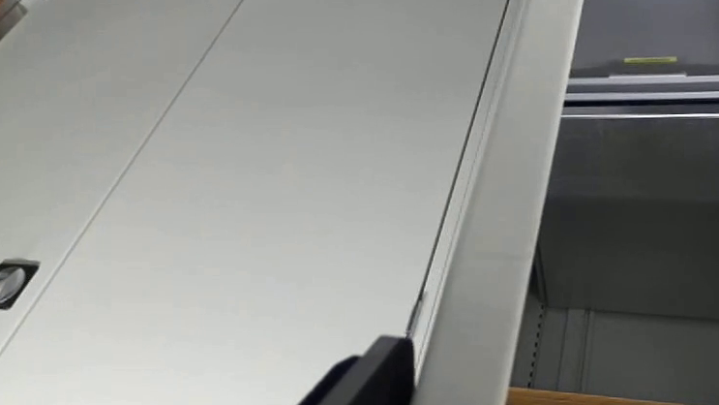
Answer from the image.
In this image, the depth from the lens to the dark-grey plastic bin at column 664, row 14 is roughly 120.6 cm.
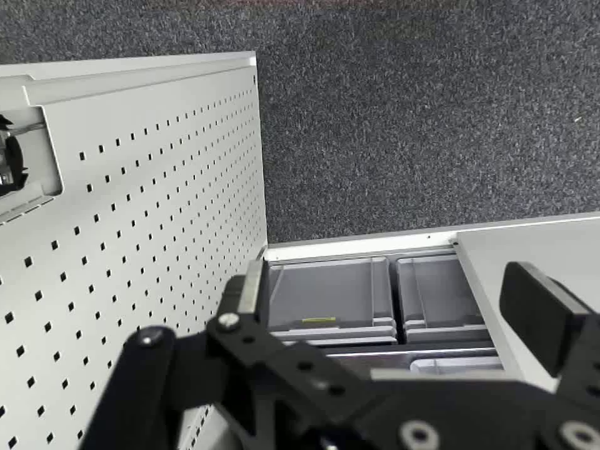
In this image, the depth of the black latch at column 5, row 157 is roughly 38.1 cm.
